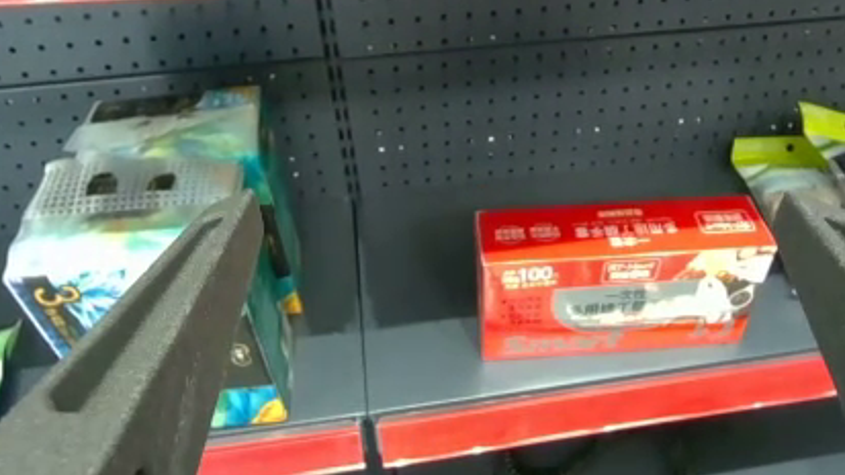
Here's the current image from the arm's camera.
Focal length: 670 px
Prompt: From the viewpoint of someone looking back toward the camera, is the tissue pack on their left or right?
Response: right

Prompt: If you faced the camera, which of your ears, right or left, would be farther from the red box at column 629, row 277?
Response: right

Prompt: If a hand at the photo's centre retreats from the tissue pack, does it go right or left?
Response: right

Prompt: Trimming one side off the image so that the red box at column 629, row 277 is cut out, which side goes, the right or left?
Response: right

